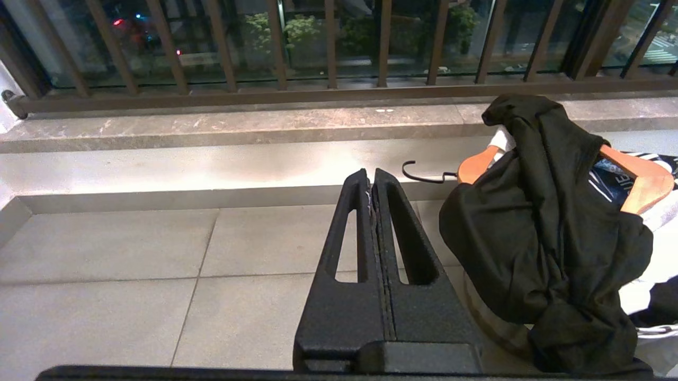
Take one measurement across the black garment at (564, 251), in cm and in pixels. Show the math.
Real size ≈ 32.5 cm
Edge pixels: (502, 156), (633, 356)
Size in pixels = √((633 - 502)² + (356 - 156)²) = 239 px
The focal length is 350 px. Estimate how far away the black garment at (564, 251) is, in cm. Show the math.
Depth = focal length · real size / size in pixels = 350 · 32.5 / 239 = 47.6 cm
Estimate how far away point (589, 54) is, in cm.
84.7
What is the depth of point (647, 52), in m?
0.879
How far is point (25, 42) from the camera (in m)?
0.833
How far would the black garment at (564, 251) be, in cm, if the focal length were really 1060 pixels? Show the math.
Depth = focal length · real size / size in pixels = 1060 · 32.5 / 239 = 144.1 cm
